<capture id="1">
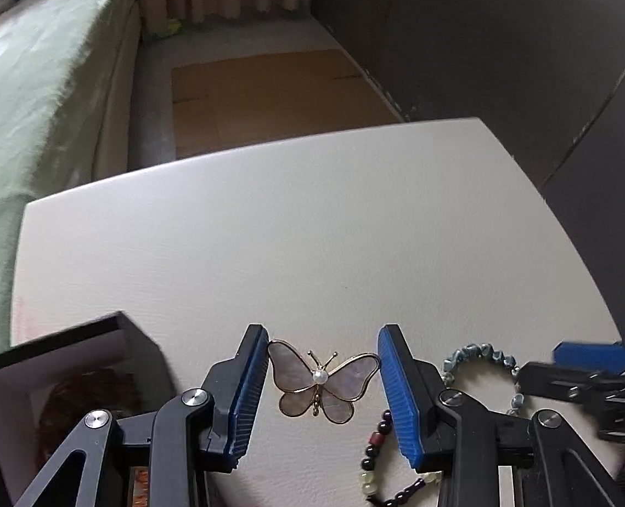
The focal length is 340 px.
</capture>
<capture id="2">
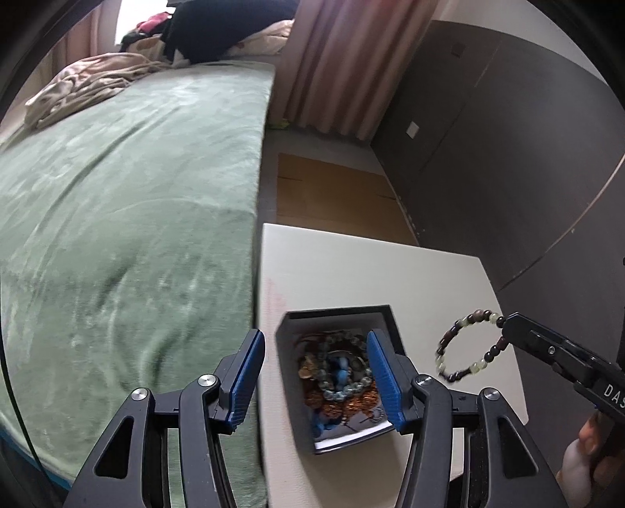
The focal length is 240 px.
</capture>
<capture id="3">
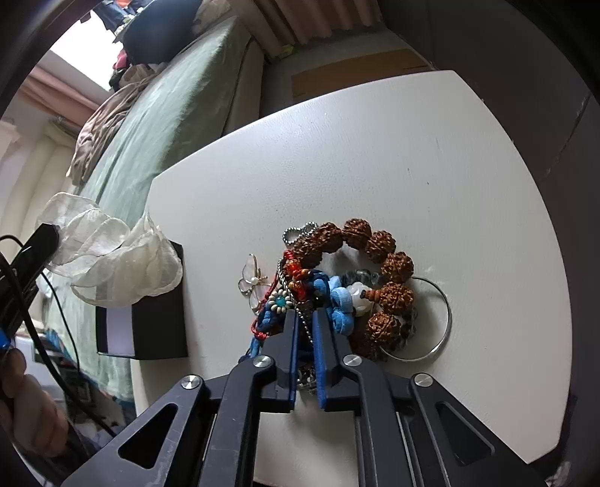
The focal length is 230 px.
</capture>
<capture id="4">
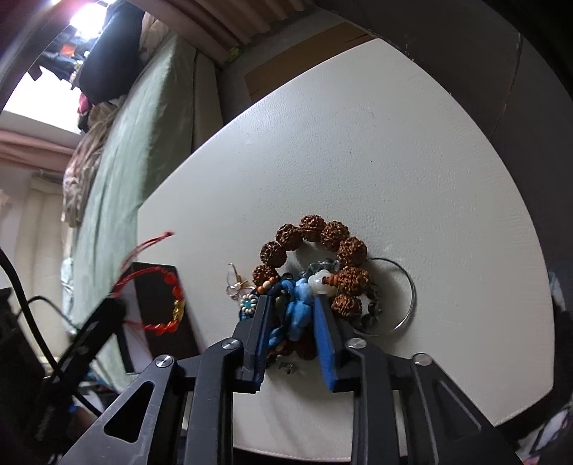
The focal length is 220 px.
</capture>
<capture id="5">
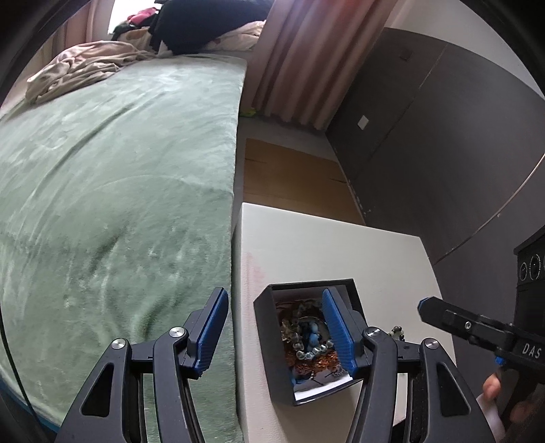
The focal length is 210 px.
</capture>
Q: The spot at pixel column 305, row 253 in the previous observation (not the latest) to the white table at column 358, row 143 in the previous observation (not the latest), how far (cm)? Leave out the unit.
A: 9
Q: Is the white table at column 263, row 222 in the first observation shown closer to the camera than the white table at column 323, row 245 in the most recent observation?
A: yep
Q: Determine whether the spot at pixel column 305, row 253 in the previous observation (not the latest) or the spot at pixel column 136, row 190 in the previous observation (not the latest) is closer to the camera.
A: spot at pixel column 305, row 253 in the previous observation (not the latest)
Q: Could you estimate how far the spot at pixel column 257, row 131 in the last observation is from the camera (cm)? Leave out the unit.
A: 133
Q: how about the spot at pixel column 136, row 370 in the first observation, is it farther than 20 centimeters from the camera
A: nope
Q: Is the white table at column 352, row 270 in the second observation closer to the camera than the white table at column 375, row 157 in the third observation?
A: nope
